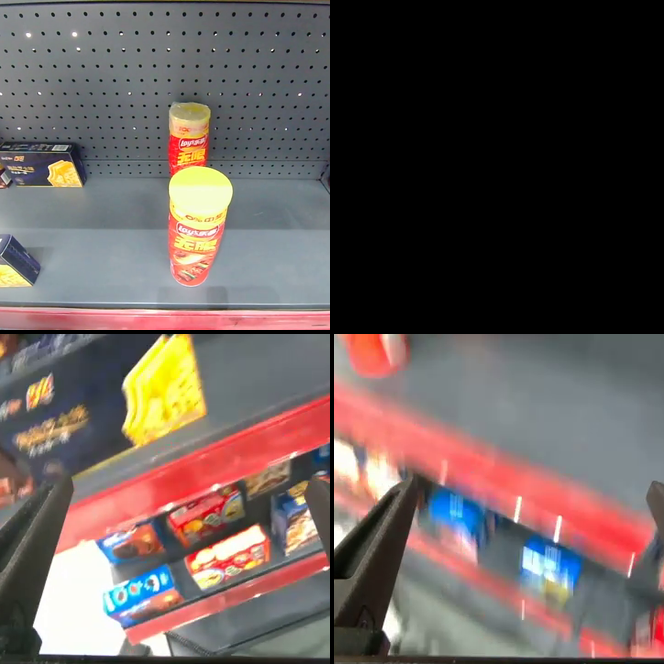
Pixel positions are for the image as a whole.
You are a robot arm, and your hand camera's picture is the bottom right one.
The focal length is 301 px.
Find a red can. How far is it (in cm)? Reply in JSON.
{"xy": [371, 352], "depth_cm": 29.5}
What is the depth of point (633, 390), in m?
0.278
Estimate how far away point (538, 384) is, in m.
0.286
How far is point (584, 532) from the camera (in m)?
0.241
